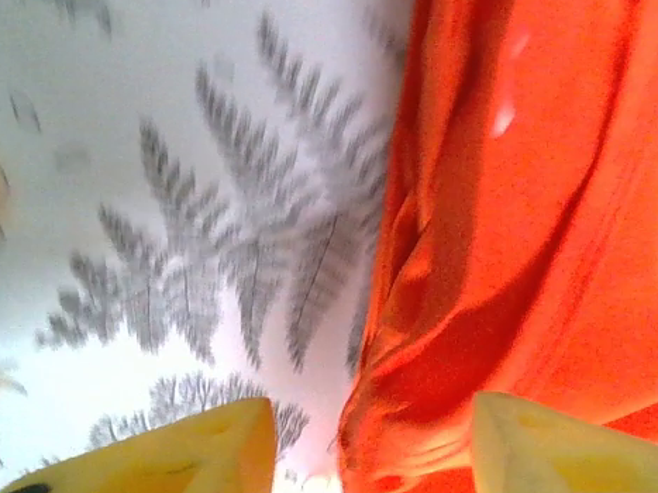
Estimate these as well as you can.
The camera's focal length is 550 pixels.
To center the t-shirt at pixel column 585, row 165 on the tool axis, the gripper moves 2.5 in to the right and 0.6 in up.
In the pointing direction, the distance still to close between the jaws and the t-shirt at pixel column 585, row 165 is 3.3 in.
